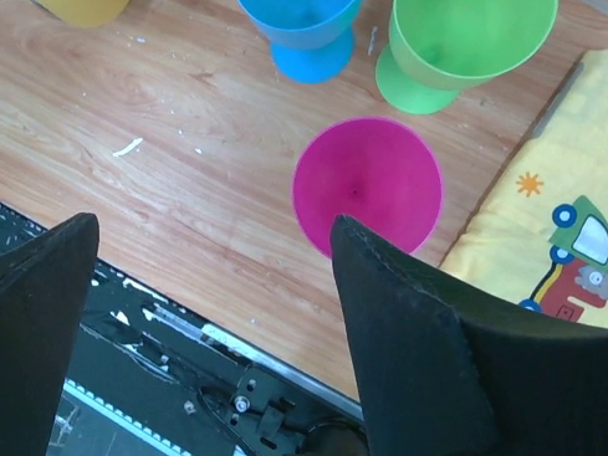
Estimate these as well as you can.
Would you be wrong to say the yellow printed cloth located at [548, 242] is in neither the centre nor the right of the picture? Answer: Yes.
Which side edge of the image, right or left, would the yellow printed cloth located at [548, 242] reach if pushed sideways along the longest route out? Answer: Left.
